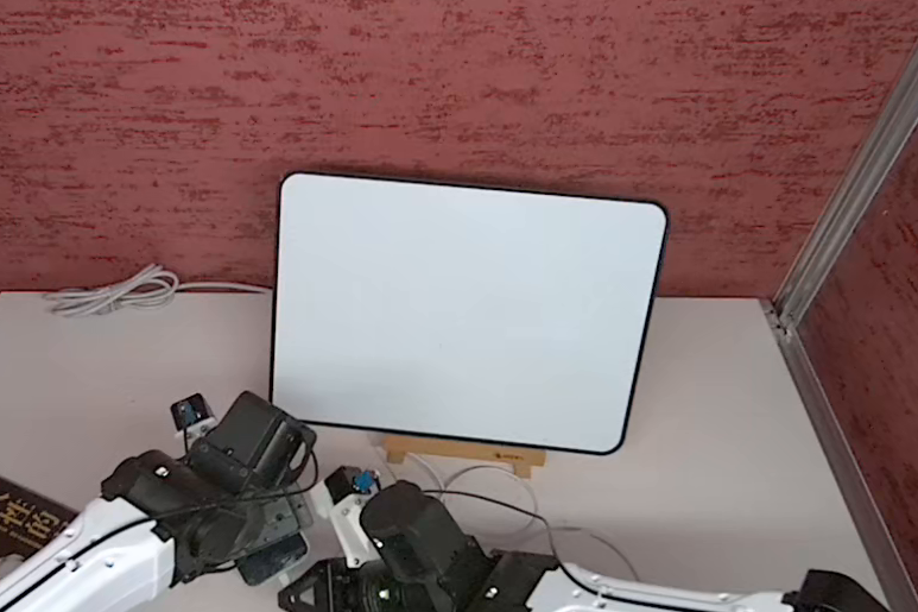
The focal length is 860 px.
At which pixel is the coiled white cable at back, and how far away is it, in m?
(70, 302), 1.193 m
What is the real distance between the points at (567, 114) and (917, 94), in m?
0.399
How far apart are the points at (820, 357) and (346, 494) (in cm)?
81.8
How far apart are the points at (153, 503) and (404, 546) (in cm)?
20.2
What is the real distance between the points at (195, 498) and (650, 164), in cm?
80.6
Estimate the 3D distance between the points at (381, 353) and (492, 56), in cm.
36.0
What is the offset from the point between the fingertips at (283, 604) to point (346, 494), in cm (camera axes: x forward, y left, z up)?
-5.3, -6.0, 11.1
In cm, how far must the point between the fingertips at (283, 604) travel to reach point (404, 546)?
21.0
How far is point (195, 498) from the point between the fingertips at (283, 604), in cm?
29.0
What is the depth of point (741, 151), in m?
1.079
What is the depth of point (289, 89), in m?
1.011
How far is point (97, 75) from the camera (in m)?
0.997
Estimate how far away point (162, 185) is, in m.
1.120
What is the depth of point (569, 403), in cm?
97.4
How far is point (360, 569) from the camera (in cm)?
75.3
